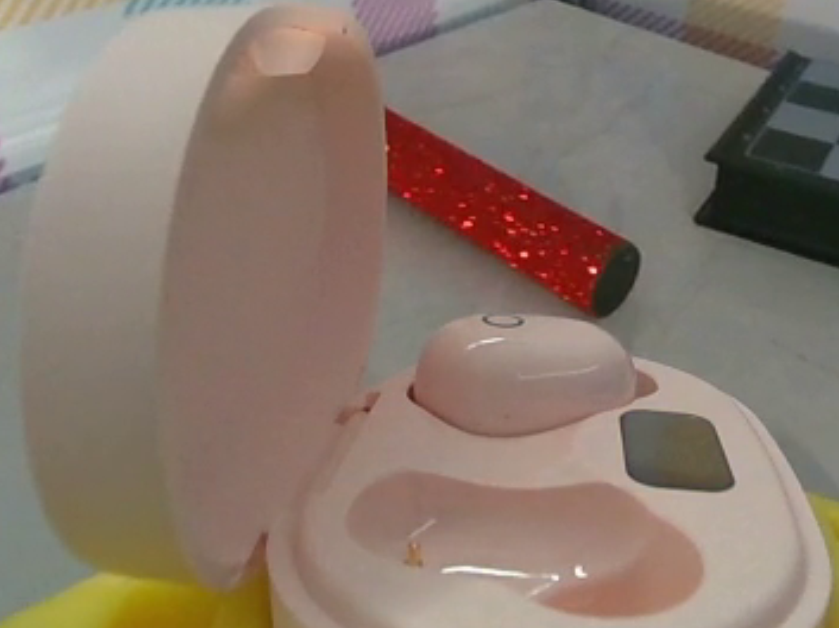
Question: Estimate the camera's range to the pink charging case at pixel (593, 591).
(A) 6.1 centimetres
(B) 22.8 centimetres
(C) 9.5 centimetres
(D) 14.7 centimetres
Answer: A

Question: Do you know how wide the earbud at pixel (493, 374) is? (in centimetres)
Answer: 1.1 centimetres

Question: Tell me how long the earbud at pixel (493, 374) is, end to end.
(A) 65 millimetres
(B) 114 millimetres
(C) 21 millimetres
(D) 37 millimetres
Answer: C

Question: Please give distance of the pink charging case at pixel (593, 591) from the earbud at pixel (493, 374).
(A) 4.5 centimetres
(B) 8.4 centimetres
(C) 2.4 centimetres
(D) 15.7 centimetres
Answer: C

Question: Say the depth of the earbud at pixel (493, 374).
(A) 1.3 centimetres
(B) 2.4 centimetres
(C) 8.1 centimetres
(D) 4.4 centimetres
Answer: C

